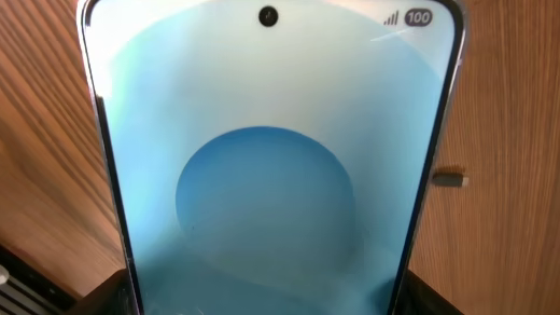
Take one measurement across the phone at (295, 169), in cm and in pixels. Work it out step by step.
Actual size ≈ 7.2 cm
Edge pixels: (107, 169), (429, 169)
Apparent size = 429 − 107 = 322 px
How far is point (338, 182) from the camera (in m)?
0.08
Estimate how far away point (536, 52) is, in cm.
24.6
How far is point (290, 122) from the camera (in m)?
0.07
